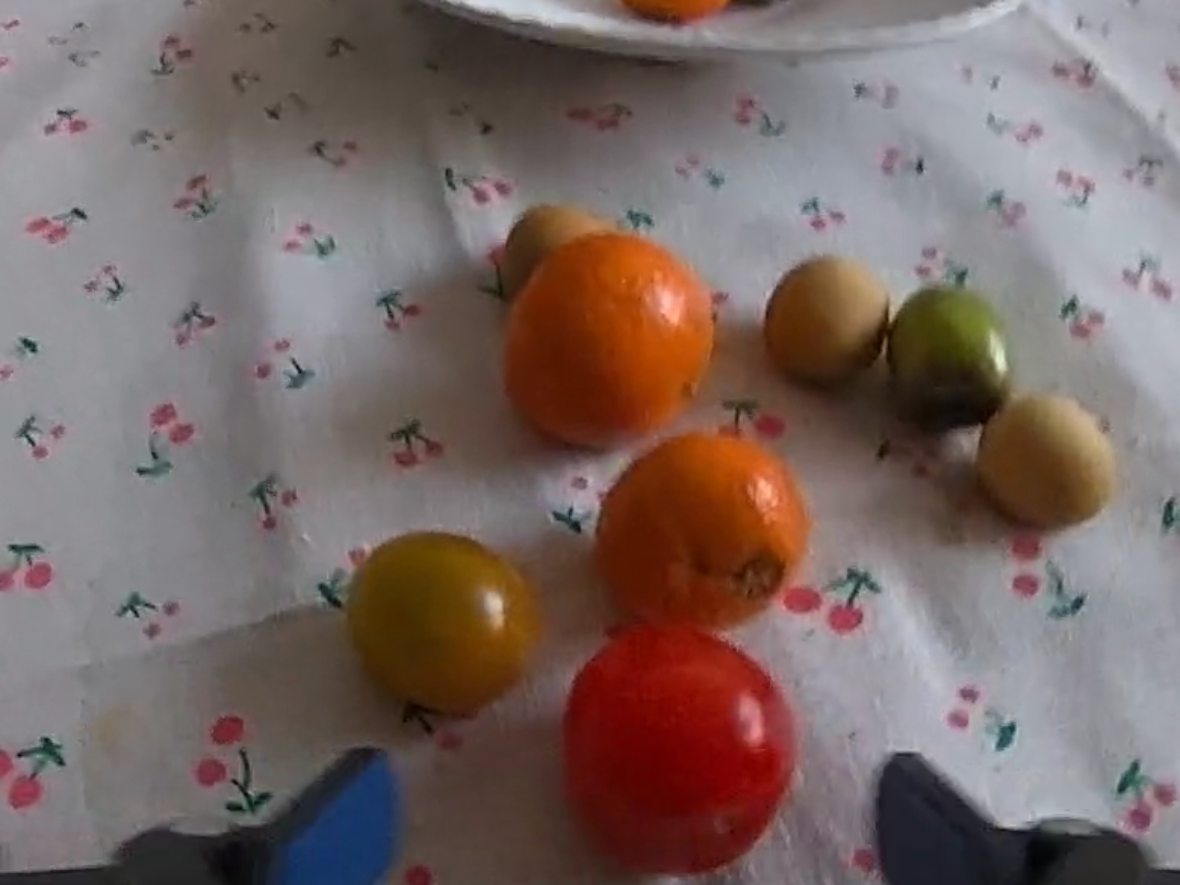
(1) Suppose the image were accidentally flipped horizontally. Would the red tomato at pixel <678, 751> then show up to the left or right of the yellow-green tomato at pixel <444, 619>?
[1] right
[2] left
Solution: 2
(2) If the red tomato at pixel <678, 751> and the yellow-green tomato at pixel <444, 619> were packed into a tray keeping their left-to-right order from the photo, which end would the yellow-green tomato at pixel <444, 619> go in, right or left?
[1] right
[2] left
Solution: 2
